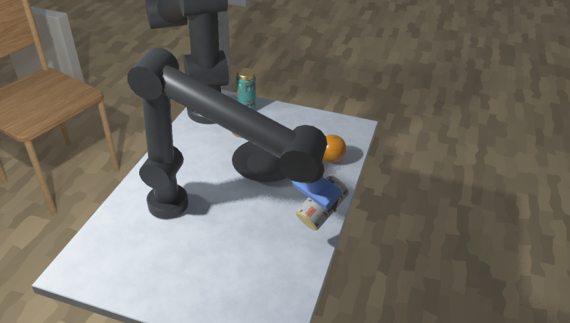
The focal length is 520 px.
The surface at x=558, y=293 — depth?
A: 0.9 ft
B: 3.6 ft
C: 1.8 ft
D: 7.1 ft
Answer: D
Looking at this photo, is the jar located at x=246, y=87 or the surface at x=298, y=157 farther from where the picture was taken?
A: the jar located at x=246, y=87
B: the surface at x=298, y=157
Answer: A
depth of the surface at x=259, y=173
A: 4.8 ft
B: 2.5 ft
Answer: A
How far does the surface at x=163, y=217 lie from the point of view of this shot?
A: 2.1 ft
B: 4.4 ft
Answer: B
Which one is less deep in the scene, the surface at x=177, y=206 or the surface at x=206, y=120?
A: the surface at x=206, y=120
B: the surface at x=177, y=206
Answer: B
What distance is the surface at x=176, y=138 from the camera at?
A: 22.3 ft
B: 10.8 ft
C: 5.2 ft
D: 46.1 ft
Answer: C
